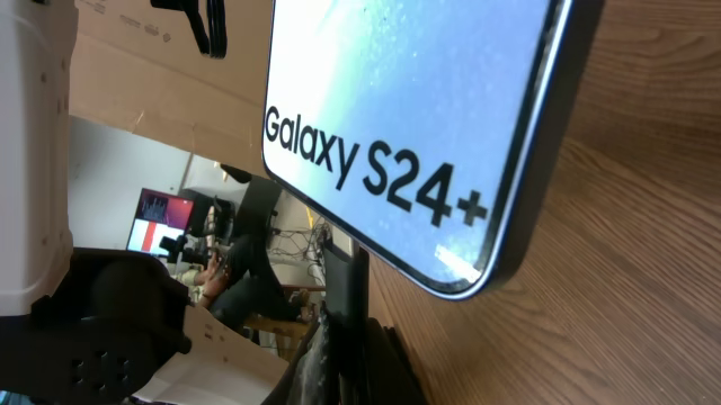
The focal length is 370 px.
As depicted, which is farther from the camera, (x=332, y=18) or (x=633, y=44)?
(x=633, y=44)

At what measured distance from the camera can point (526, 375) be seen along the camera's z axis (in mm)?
374

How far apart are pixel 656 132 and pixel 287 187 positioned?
1.255 feet

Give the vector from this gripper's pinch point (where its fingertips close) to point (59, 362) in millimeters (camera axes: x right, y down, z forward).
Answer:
(-179, 63, 123)

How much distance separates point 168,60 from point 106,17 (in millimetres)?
106

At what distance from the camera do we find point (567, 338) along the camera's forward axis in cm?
34.9

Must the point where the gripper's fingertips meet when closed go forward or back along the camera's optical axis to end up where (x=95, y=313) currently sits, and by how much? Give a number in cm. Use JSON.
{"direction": "forward", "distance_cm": 13.6}

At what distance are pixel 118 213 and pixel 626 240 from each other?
3.92 metres

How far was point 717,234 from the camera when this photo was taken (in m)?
0.28

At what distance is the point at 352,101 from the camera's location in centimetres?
6.5

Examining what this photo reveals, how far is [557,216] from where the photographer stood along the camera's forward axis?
1.286 ft

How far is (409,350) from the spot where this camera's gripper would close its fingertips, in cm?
49.1

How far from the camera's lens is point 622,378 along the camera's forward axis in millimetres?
302

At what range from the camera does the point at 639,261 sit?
1.031ft

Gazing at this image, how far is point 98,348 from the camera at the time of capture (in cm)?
22.2

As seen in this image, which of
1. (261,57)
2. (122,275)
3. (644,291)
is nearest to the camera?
(122,275)

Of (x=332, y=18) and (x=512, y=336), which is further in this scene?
(x=512, y=336)

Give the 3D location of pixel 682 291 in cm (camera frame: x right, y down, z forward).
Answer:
(25.5, 7.1, 28.4)

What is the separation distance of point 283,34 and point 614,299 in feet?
1.20

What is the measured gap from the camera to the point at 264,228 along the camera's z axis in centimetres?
375.6

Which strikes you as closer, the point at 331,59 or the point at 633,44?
the point at 331,59

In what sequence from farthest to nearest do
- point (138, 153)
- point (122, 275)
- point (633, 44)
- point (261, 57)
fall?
point (138, 153), point (261, 57), point (633, 44), point (122, 275)

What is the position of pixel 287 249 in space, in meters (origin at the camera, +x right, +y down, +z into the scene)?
(-0.668, 0.464, 3.519)

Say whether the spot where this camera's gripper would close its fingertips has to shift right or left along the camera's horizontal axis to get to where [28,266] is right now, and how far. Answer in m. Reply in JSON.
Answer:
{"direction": "left", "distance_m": 0.185}

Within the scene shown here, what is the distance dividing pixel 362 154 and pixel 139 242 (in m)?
2.93

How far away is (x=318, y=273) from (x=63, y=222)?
269.6cm

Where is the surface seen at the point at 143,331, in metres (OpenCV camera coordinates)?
(-0.139, 0.085, 0.235)
